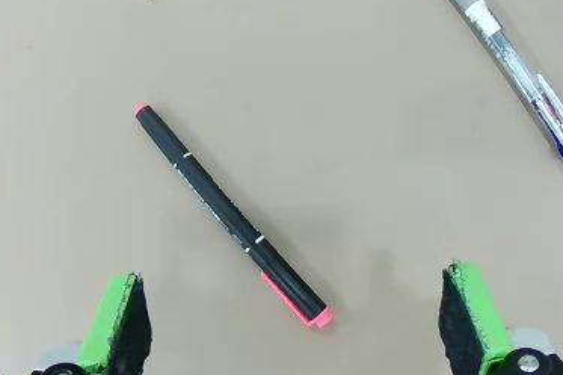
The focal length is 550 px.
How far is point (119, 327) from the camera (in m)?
0.12
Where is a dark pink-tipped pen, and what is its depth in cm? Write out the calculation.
Pixel: (230, 216)
Edge pixels: (136, 111), (325, 325)
Span in the image = sqrt((325 - 136)**2 + (325 - 111)**2) = 286 px
Physical span ~ 13.2 cm
Distance = focal length * physical span / span in the image = 550 * 13.2 / 286 = 25.4 cm
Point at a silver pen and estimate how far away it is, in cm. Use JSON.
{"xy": [500, 50], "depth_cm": 23.5}
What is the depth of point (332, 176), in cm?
24.7
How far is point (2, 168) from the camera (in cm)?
27.3
